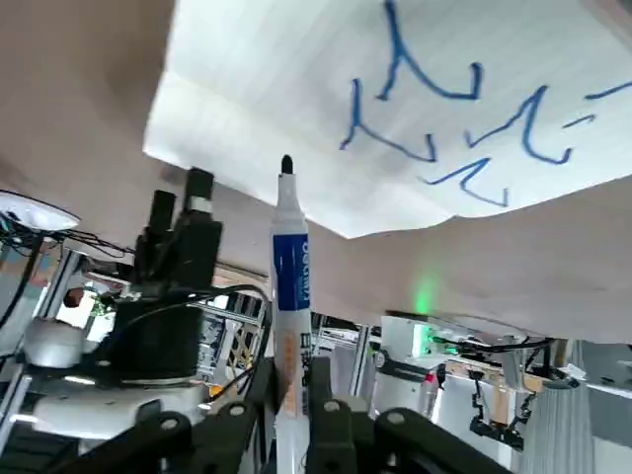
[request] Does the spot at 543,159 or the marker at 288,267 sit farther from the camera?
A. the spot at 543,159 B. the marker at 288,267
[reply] A
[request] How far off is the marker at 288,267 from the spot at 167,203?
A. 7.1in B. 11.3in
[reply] B
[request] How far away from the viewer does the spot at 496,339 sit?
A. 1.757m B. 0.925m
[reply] B
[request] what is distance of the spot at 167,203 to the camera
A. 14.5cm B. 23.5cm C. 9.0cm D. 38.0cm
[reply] D
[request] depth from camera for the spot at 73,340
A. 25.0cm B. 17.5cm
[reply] A
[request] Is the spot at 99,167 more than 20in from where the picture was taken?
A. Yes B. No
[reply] B
